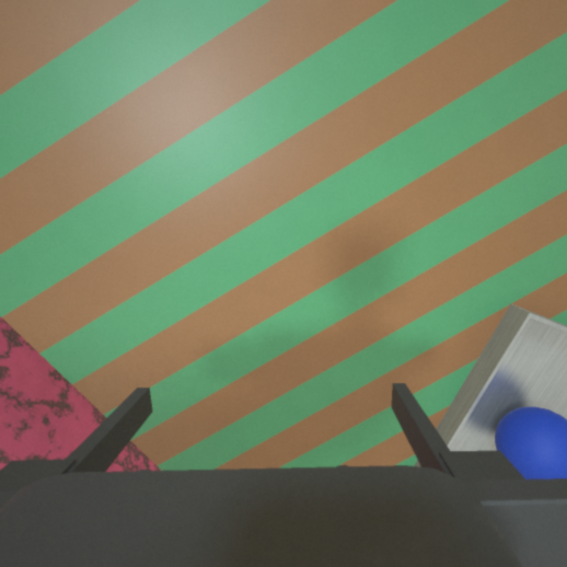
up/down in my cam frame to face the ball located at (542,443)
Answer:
down
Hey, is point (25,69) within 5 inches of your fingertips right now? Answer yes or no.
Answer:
no
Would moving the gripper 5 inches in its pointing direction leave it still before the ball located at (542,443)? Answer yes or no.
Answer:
no
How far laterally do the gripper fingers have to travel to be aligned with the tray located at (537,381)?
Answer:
7.8 inches right
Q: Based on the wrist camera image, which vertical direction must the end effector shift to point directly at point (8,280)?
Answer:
up
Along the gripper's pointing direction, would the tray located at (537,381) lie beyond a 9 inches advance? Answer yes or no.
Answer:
no
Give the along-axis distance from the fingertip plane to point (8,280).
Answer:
3.5 inches
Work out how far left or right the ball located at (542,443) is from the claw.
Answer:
6.8 inches right
